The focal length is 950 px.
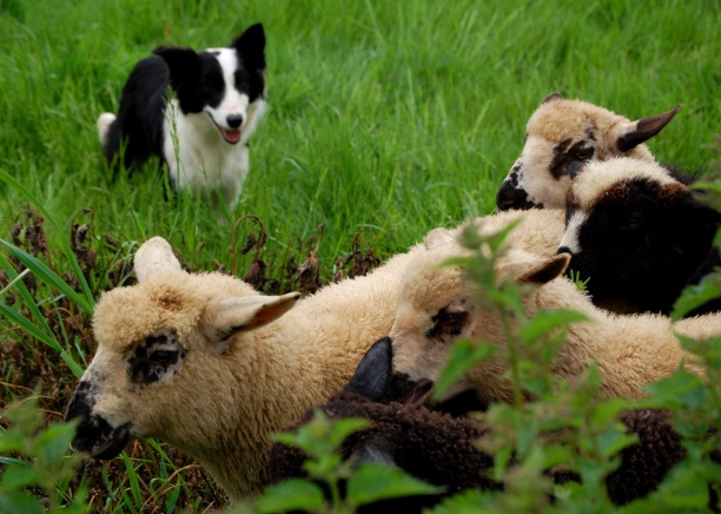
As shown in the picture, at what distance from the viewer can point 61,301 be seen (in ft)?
14.6

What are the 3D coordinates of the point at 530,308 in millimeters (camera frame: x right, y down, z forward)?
(580, 175, 3241)

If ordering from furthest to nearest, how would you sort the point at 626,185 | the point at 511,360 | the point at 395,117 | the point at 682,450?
the point at 395,117, the point at 626,185, the point at 682,450, the point at 511,360

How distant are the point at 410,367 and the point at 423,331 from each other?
5.8 inches

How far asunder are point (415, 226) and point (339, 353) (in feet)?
5.54

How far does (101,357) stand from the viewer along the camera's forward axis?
297 cm

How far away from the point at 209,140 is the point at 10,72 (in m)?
1.63

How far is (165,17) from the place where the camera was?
324 inches

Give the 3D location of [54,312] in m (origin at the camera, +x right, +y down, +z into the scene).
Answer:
(-1.38, 0.25, 4.31)

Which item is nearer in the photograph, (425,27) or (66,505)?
(66,505)

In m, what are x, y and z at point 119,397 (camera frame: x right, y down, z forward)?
(-0.74, 0.43, 2.92)

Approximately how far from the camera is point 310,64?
24.2 feet

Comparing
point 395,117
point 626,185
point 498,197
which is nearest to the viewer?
point 626,185

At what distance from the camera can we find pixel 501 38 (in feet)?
24.9

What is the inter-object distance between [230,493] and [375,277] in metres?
1.11

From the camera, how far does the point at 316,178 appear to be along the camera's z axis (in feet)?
18.4

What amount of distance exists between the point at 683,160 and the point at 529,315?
3.22 m

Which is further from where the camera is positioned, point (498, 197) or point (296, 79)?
point (296, 79)

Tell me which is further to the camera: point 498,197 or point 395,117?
point 395,117

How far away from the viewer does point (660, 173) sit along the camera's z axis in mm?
3986

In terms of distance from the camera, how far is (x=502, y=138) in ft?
20.4

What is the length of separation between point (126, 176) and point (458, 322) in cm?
373

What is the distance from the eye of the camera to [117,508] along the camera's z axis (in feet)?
10.9
